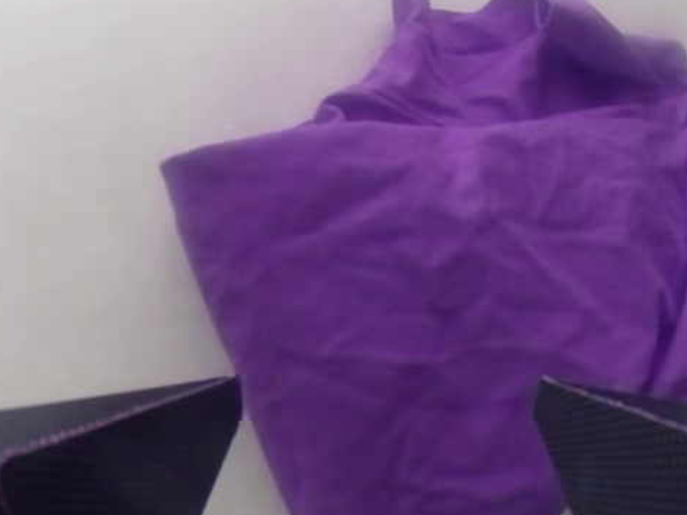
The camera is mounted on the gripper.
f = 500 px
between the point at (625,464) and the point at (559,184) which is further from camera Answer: point at (559,184)
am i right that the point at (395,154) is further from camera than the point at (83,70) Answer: nope
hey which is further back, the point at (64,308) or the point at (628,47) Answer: point at (628,47)
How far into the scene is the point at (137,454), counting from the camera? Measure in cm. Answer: 6.8
